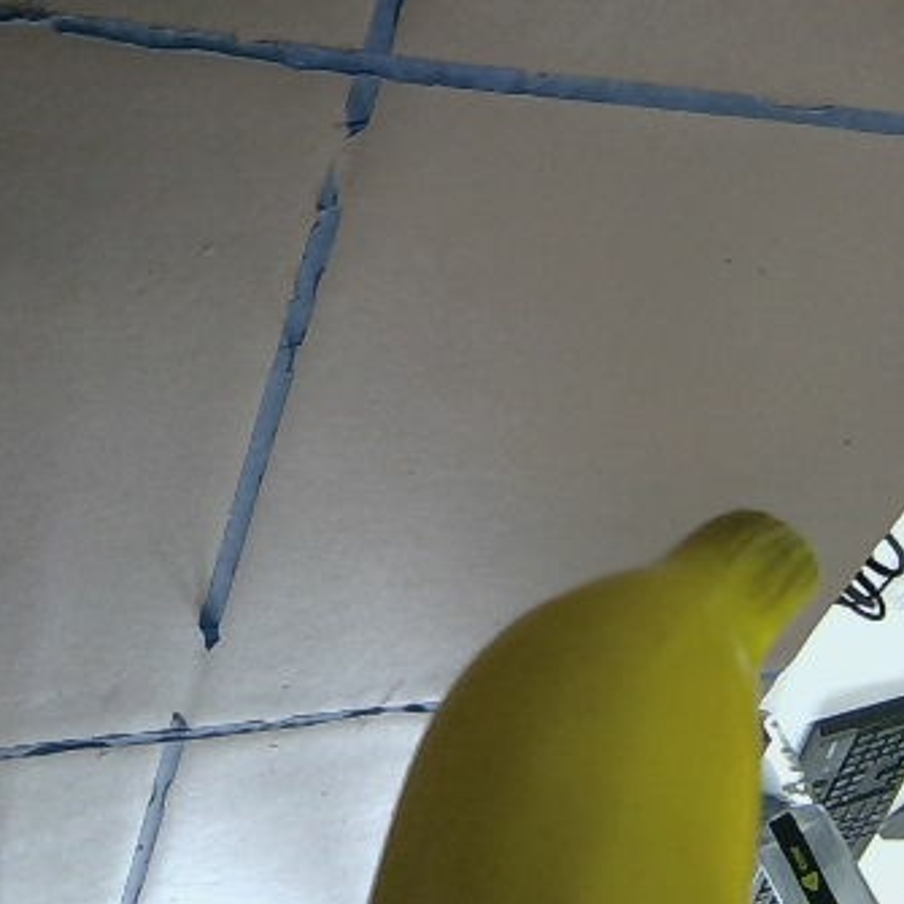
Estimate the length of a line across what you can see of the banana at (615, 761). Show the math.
True size ≈ 4.7 cm
Edges: (430, 730), (760, 787)
Size in pixels = √((760 − 430)² + (787 − 730)²) = 335 px
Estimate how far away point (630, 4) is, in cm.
44.0
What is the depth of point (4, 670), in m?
0.576
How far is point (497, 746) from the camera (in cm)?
16.9
